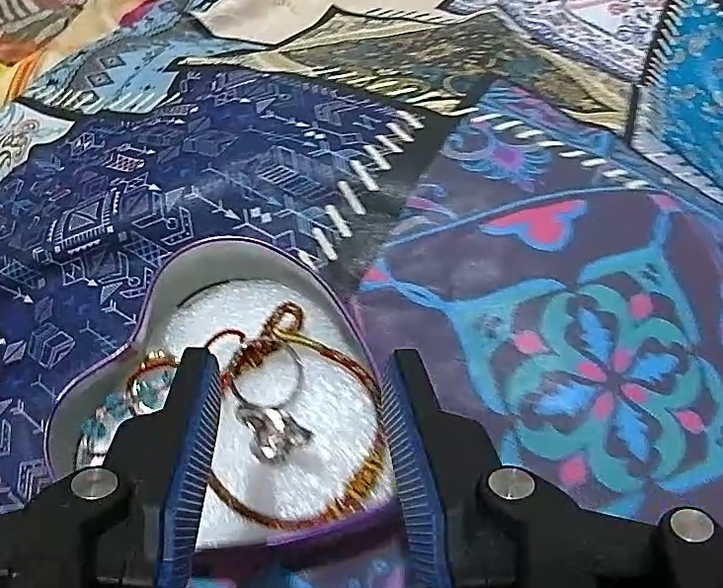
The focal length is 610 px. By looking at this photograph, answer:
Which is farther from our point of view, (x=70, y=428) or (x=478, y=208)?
(x=478, y=208)

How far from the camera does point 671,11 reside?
0.426 meters

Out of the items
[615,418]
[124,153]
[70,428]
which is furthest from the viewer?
[124,153]

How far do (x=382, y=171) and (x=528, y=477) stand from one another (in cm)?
16.0

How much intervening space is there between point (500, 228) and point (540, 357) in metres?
0.050

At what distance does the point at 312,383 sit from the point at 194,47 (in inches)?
10.41

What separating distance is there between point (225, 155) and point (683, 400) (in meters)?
0.195

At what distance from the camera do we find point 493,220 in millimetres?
217

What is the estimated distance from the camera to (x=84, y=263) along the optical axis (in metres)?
0.224

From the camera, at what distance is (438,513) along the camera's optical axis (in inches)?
3.25

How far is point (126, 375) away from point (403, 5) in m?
0.381

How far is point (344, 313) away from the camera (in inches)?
7.50

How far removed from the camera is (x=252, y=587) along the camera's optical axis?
0.166 m

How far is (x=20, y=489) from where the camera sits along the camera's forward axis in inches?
6.83

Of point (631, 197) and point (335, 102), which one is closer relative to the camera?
point (631, 197)

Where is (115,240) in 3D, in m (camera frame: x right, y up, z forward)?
(-0.096, 0.020, 0.224)

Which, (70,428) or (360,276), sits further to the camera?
(360,276)

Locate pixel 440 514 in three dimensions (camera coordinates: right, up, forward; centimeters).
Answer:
(1.1, -3.1, 8.2)

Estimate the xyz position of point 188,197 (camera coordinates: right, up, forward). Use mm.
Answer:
(-67, 37, 227)

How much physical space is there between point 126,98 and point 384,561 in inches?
10.72

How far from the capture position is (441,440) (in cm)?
9.7

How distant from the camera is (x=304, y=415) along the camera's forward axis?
174 mm

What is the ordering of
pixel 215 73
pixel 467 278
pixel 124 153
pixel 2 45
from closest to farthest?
pixel 467 278 < pixel 124 153 < pixel 215 73 < pixel 2 45
